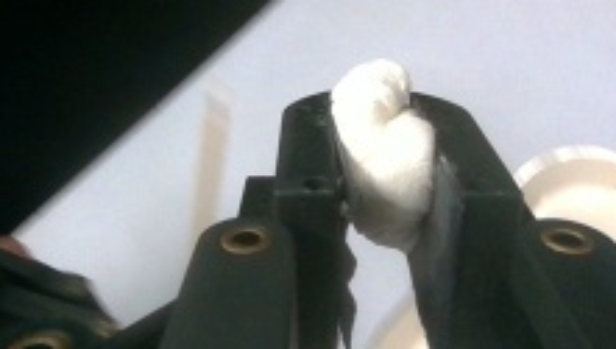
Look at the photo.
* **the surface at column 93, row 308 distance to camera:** 23.2 cm.
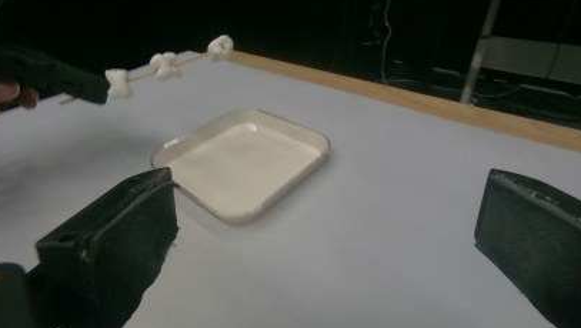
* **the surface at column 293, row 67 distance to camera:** 61.2 cm.
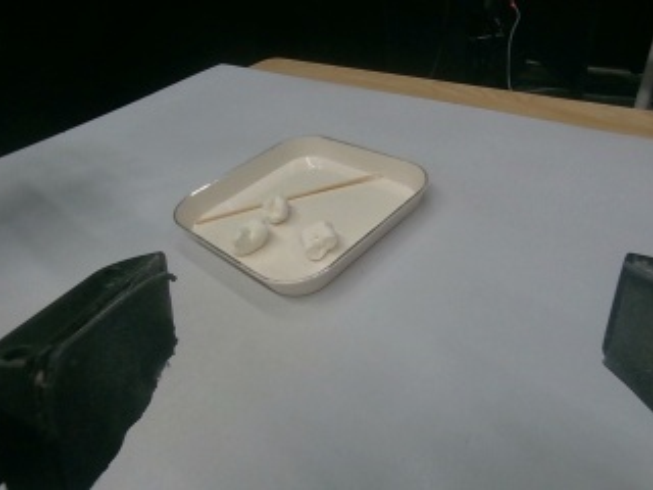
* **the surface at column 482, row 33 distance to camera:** 167.5 cm.
